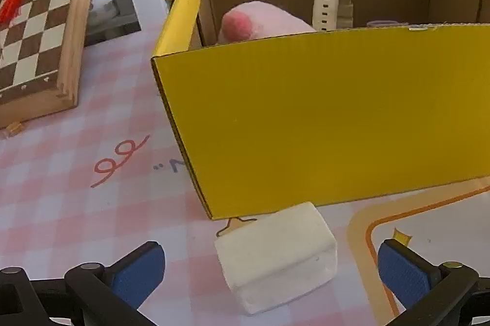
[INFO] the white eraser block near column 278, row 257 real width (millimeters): 53
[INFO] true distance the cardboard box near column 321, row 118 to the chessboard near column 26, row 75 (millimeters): 309
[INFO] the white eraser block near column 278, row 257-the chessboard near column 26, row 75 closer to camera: white eraser block
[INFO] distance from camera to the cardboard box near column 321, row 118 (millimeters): 172
